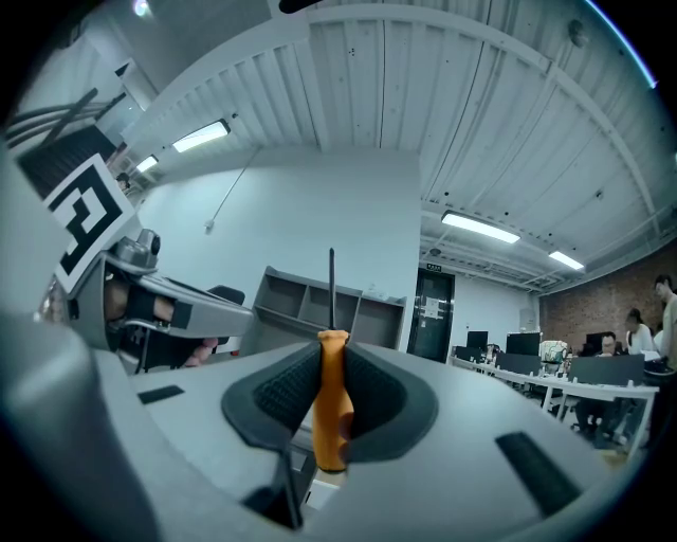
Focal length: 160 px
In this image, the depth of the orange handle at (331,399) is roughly 9.7 centimetres.
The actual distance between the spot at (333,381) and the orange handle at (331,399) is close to 1.5 centimetres.
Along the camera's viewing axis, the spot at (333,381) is 9.9 centimetres out.
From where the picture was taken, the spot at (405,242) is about 106.9 centimetres away.
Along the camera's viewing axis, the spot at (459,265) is 312.7 centimetres out.
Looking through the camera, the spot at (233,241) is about 126.6 centimetres away.
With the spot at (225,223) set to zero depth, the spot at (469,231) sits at 79.4 centimetres.
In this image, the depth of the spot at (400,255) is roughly 104.2 centimetres.
